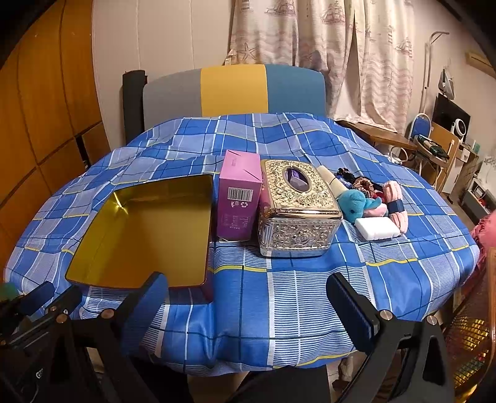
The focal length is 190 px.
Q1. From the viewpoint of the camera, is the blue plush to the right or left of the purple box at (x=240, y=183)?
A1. right

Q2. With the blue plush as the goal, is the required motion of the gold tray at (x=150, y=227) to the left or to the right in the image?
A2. right

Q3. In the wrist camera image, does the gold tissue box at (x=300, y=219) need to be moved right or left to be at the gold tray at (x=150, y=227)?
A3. left

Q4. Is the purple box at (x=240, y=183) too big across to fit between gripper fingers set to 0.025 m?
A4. yes

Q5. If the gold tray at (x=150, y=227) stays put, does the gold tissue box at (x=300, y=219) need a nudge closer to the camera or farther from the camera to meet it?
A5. farther

